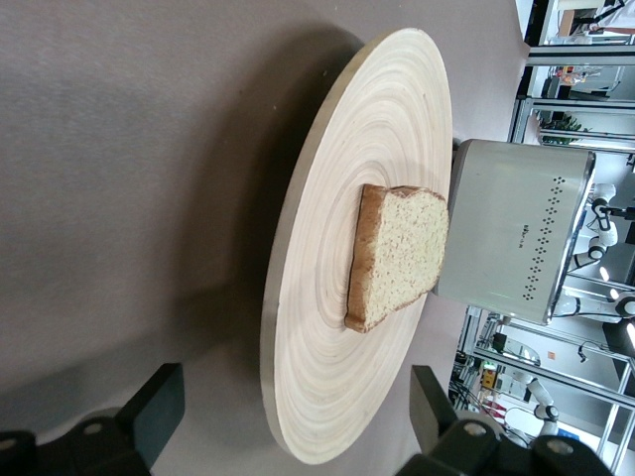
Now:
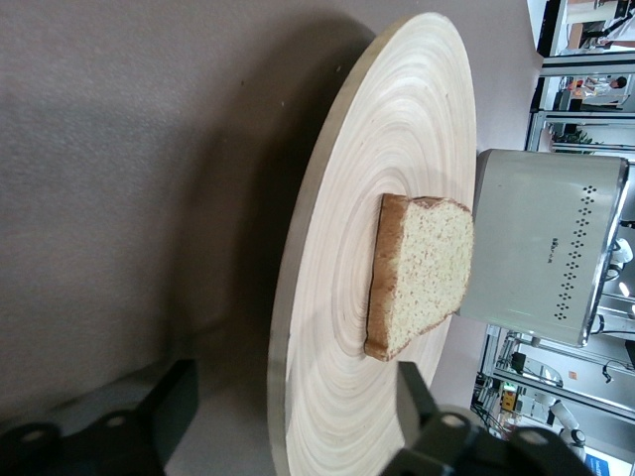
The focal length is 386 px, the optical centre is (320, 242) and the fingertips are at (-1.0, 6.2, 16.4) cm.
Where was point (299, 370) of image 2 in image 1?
[286, 334]
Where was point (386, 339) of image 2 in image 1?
[364, 313]
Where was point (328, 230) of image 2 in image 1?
[313, 218]
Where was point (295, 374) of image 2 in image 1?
[282, 337]
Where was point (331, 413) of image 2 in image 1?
[314, 375]
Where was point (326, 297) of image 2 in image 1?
[311, 275]
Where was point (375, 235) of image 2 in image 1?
[356, 221]
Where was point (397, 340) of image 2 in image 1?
[374, 315]
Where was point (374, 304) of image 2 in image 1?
[354, 283]
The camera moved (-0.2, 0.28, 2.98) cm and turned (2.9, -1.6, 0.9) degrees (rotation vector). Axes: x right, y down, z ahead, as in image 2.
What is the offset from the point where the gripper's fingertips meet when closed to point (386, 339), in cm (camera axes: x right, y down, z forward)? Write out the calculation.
In image 1: (364, 313)
Lens distortion: small
Corrected for the turn = (364, 313) rotated by (-2.9, 1.6, -0.9) degrees = (377, 333)
Parallax in x = 377 − 386 = -9 px, too small to triangulate
Depth ≈ 25.2 cm
Right of the camera = (x − centre x) × depth ÷ focal length = (386 − 320) × 25.2 ÷ 386 = 4.3 cm
Down from the camera = (y − centre y) × depth ÷ focal length = (339 − 242) × 25.2 ÷ 386 = 6.3 cm
From the fingertips = (right, down, depth) − fingertips = (4.3, 6.3, 25.2) − (-1.0, 6.2, 16.4) = (5.3, 0.1, 8.8) cm
Between the fingers? no
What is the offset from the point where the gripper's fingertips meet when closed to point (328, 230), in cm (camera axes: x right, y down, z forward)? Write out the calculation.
In image 1: (313, 218)
Lens distortion: small
Corrected for the turn = (313, 218) rotated by (-2.9, 1.6, -0.9) degrees = (324, 238)
Parallax in y = 238 − 230 = 8 px, too small to triangulate
Depth ≈ 18.7 cm
Right of the camera = (x − centre x) × depth ÷ focal length = (328 − 320) × 18.7 ÷ 386 = 0.4 cm
Down from the camera = (y − centre y) × depth ÷ focal length = (230 − 242) × 18.7 ÷ 386 = -0.6 cm
From the fingertips = (right, down, depth) − fingertips = (0.4, -0.6, 18.7) − (-1.0, 6.2, 16.4) = (1.4, -6.8, 2.3) cm
Between the fingers? no
